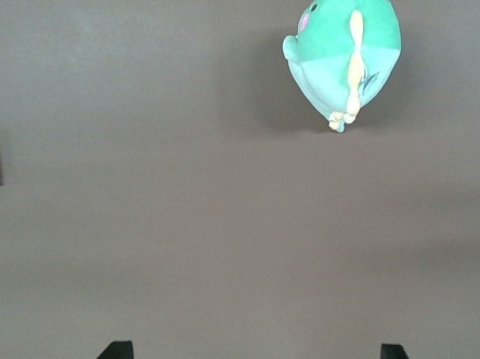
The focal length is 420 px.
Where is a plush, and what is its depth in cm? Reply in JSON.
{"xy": [342, 54], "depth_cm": 39.0}
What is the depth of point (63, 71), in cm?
56.9
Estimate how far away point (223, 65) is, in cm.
56.5
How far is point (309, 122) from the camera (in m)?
0.584
